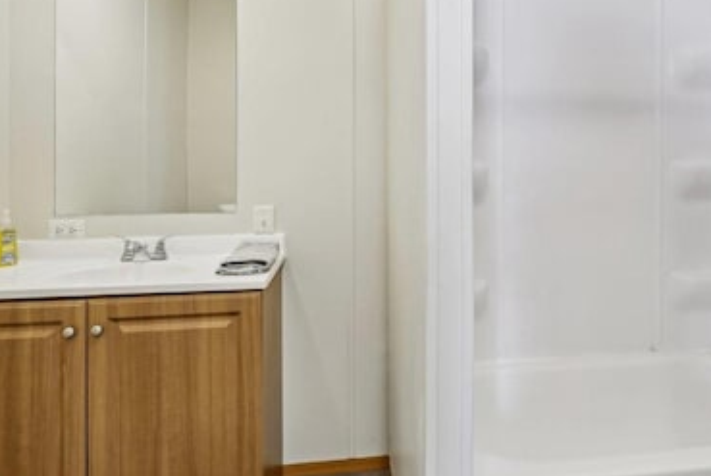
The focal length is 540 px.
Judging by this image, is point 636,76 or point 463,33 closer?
point 463,33

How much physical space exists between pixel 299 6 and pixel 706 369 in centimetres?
215

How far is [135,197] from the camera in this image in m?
2.27

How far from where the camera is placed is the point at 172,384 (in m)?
1.69

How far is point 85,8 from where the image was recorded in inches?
85.9

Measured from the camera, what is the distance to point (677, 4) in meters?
1.89

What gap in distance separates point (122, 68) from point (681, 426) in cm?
257

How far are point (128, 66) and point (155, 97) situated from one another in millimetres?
156

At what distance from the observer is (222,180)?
2253mm

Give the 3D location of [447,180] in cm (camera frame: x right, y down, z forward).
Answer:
(20, -12, 108)

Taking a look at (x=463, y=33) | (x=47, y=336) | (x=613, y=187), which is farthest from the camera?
(x=613, y=187)

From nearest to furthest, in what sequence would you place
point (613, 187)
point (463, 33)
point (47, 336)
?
point (463, 33), point (47, 336), point (613, 187)

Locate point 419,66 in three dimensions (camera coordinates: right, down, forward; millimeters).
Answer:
(151, -398, 1194)

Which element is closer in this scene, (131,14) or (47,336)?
(47,336)

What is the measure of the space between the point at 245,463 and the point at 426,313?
2.90ft

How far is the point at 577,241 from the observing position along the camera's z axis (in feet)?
6.61

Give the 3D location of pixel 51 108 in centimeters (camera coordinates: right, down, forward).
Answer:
(-116, -51, 221)

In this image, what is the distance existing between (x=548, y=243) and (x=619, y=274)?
0.32m

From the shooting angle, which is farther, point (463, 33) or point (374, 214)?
point (374, 214)

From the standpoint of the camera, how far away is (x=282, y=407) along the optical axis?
90.8 inches

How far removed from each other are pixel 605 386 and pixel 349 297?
3.48 ft

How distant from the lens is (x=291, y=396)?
2322 mm

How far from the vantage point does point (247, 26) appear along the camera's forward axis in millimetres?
2176
